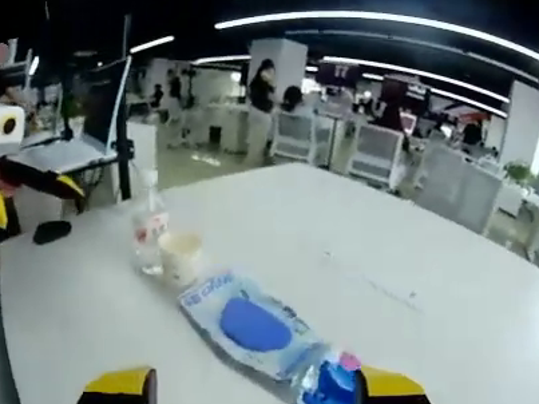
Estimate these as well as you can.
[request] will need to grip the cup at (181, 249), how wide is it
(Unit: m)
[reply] approximately 0.062 metres
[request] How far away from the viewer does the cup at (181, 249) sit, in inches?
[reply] approximately 16.6 inches
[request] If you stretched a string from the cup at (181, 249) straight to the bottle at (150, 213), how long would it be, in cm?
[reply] approximately 7.4 centimetres
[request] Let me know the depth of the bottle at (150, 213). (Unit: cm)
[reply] approximately 41.6 centimetres
